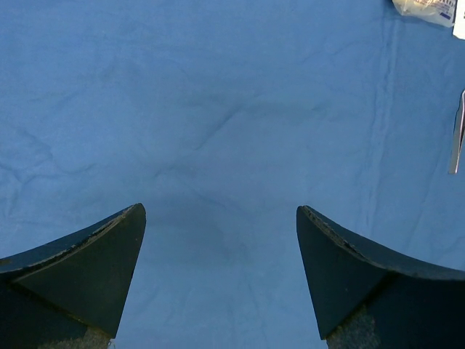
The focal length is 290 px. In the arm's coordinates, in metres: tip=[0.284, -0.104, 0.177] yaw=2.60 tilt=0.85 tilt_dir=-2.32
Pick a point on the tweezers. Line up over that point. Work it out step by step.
Tweezers: pixel (459, 129)
Where the gripper would land: (193, 184)
Gap right in the picture ≈ 0.348 m
Gap up in the picture ≈ 0.070 m
Picture right, in the arm's axes = (cos(yaw), sin(yaw)) = (cos(2.60), sin(2.60)) = (-0.857, 0.516)
Picture up, in the arm's axes = (-sin(yaw), cos(yaw)) = (-0.516, -0.857)
Move = gap right × picture right + gap up × picture up = 0.348 × (-0.857, 0.516) + 0.070 × (-0.516, -0.857) = (-0.334, 0.120) m
Goal = tip + move = (0.284, -0.104) + (-0.334, 0.120) = (-0.050, 0.016) m
Distance to move = √((-0.334)² + 0.120²) = 0.355 m
Lined up before moving (within 0.02 m)? 0.355 ≥ 0.02, so no
